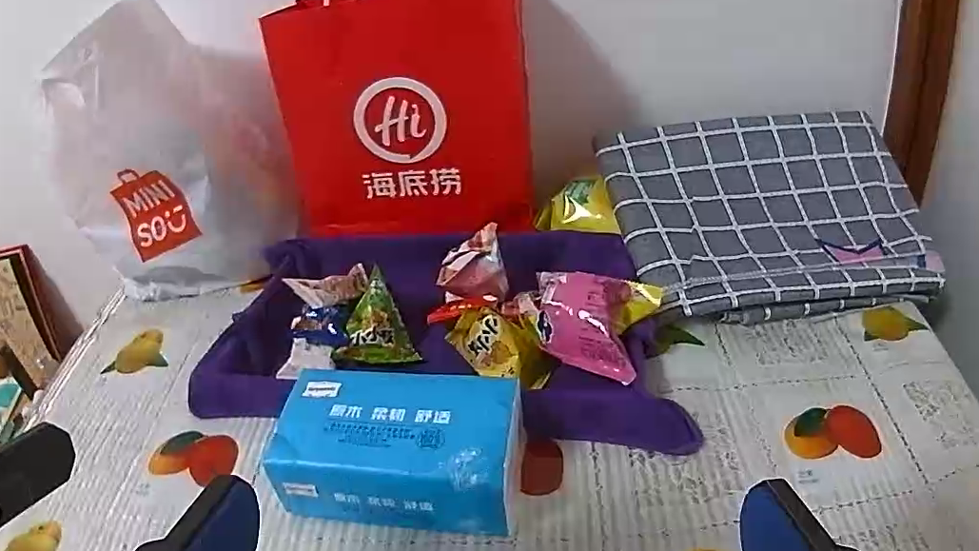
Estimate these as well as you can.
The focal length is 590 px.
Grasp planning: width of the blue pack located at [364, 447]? approx. 9.8 centimeters
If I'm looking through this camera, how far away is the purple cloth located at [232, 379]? approx. 42.2 centimeters
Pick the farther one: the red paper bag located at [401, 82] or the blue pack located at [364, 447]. the red paper bag
